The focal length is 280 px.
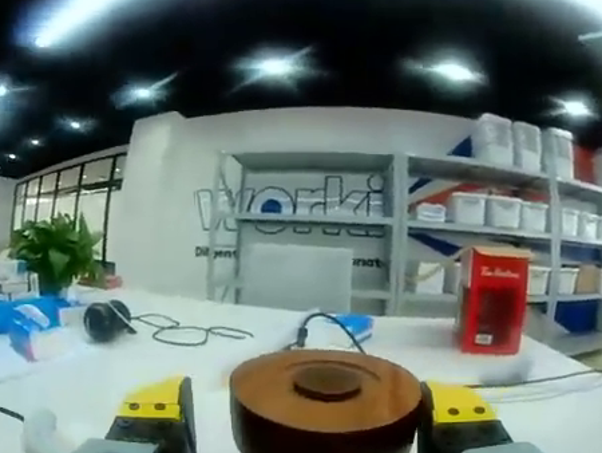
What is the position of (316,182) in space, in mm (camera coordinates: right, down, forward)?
(153, -438, 2823)

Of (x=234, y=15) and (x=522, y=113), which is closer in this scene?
(x=234, y=15)

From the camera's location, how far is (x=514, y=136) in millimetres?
2020

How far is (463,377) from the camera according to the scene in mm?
428

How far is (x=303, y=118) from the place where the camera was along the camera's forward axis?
295.6cm

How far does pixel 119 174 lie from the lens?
3751mm

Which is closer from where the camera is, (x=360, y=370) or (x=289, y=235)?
(x=360, y=370)

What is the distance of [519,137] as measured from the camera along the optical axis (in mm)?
1960

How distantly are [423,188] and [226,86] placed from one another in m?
2.37

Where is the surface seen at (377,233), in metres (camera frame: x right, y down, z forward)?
(0.736, 0.066, 2.648)

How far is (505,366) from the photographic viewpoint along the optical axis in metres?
0.38

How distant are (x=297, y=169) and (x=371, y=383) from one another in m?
2.77

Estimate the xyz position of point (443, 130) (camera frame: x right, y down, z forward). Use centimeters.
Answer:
(152.5, -107.1, 268.0)

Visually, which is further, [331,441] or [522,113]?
[522,113]

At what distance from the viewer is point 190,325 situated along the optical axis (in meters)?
0.74

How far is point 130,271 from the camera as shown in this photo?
9.584 ft

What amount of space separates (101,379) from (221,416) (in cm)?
22.8

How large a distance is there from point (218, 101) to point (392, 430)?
3554mm

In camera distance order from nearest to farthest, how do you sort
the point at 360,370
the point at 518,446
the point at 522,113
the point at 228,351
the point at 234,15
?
the point at 518,446, the point at 360,370, the point at 228,351, the point at 234,15, the point at 522,113

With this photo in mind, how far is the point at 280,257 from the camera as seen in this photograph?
1.22m

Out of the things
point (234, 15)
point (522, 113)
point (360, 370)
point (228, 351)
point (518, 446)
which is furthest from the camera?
point (522, 113)

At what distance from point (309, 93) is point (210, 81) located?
1098 mm

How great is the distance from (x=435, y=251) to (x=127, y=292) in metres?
2.53
